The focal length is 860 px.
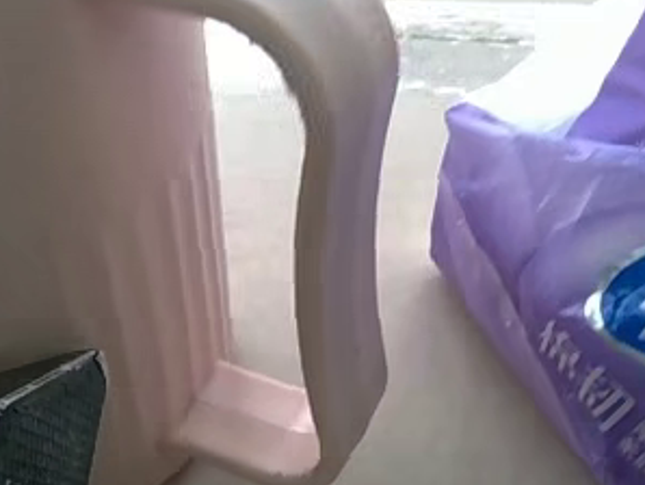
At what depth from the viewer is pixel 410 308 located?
6.45 inches

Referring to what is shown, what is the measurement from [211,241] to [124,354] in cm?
2.0

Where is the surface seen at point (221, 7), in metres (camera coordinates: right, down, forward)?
(-0.009, -0.021, 0.079)

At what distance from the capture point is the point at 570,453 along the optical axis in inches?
5.30

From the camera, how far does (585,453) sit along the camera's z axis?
0.433 feet

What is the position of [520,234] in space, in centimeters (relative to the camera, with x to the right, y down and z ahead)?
(3.2, -0.1, 14.0)

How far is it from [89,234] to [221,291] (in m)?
0.04

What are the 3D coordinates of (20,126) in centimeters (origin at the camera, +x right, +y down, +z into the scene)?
(-2.9, -1.1, 8.3)

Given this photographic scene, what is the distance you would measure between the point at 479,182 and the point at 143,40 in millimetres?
76

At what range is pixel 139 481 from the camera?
0.13 meters

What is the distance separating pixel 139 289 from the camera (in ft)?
0.35

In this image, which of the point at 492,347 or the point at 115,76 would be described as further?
the point at 492,347

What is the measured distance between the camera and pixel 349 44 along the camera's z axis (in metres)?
0.09

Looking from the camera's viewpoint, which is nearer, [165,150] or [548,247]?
[165,150]

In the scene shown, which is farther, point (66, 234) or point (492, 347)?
point (492, 347)

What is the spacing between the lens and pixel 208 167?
0.11m

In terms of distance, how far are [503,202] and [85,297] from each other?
7.5 cm

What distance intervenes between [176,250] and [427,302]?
0.07m

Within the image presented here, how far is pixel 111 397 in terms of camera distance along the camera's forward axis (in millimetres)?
112

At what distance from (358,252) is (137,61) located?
0.03 metres

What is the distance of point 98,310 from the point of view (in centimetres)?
10.1
